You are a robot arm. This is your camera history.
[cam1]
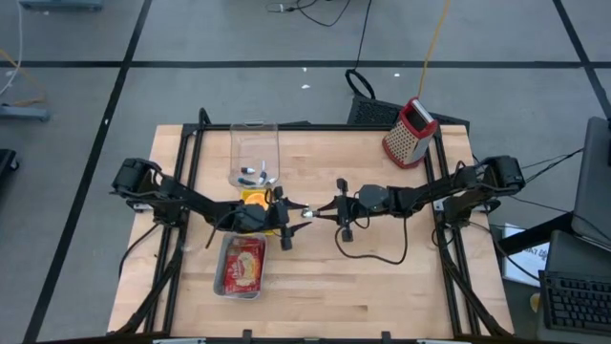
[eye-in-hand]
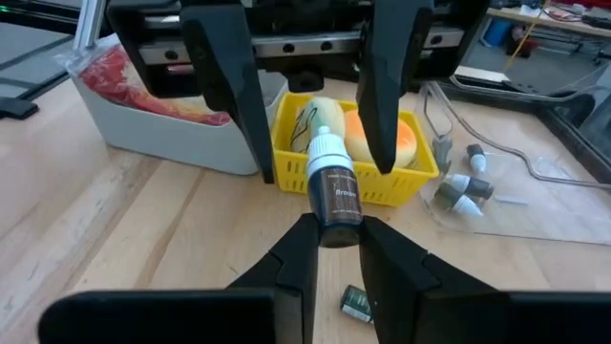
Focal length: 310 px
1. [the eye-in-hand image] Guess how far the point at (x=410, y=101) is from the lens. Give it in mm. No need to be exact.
About 503 mm
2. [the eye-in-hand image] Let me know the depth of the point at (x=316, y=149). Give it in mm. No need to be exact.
About 115 mm
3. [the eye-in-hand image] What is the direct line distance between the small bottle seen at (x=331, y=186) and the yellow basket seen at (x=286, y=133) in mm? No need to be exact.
About 235 mm
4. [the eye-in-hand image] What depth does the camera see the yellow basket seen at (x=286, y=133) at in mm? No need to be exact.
About 331 mm
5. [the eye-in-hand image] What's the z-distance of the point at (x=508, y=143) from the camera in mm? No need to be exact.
About 448 mm
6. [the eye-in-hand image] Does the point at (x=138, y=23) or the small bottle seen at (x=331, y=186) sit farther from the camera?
The point at (x=138, y=23)
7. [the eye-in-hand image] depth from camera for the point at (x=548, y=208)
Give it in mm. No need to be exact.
About 347 mm
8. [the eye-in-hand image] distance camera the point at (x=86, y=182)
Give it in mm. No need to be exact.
About 282 mm
